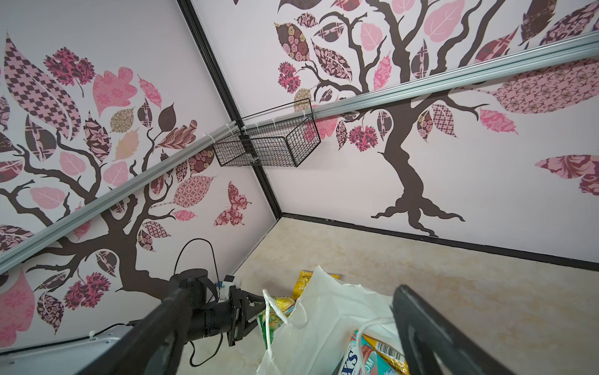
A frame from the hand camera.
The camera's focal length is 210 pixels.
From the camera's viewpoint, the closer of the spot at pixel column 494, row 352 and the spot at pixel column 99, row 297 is the spot at pixel column 494, row 352.
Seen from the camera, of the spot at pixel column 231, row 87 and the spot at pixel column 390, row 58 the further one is the spot at pixel column 231, row 87.
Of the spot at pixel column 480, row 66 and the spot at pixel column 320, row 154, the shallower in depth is the spot at pixel column 480, row 66.
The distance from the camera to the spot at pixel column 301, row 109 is 69.0 cm.
